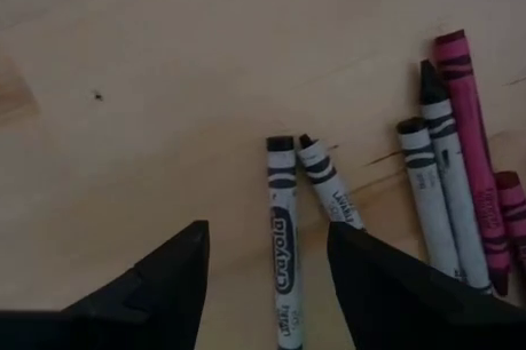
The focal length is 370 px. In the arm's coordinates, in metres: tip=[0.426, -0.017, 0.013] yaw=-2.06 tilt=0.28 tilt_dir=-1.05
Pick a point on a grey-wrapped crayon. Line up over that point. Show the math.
Grey-wrapped crayon: at (282, 251)
Going straight down, the gripper lands at: (265, 232)
Offset right in the picture ≈ 0.006 m
Offset up in the picture ≈ -0.006 m
Picture right, in the arm's axes = (cos(yaw), sin(yaw)) = (cos(-2.06), sin(-2.06)) = (-0.470, -0.883)
Picture up, in the arm's axes = (-sin(yaw), cos(yaw)) = (0.883, -0.470)
Move = offset right × picture right + offset up × picture up = 0.006 × (-0.470, -0.883) + (-0.006) × (0.883, -0.470) = (-0.008, -0.002) m
Goal = tip + move = (0.426, -0.017) + (-0.008, -0.002) = (0.418, -0.019) m
Length of the move = √((-0.008)² + (-0.002)²) = 0.008 m
Lined up already (within 0.02 m)? 0.008 < 0.02, so yes
